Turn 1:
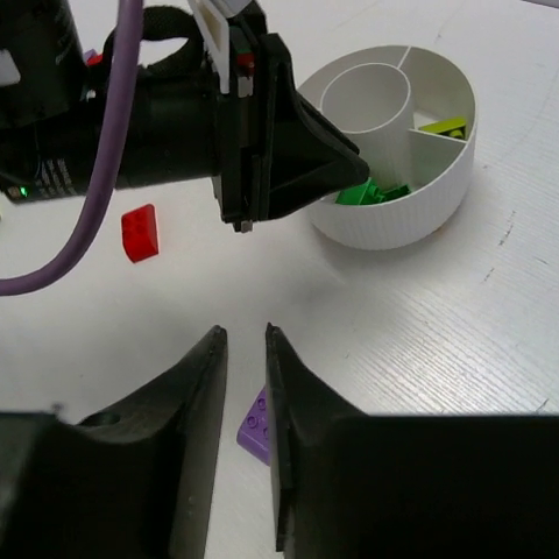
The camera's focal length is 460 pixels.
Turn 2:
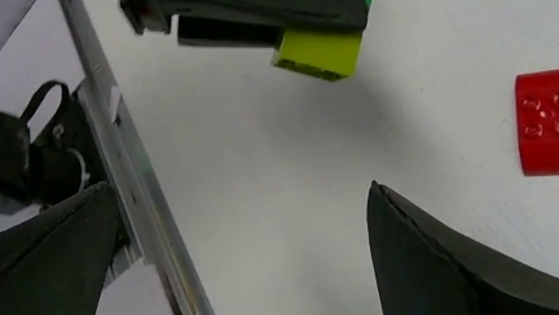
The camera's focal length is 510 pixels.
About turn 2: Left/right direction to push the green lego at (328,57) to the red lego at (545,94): right.
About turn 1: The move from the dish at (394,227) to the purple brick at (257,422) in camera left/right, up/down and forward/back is 101 mm to the left, 150 mm down and 23 mm forward.
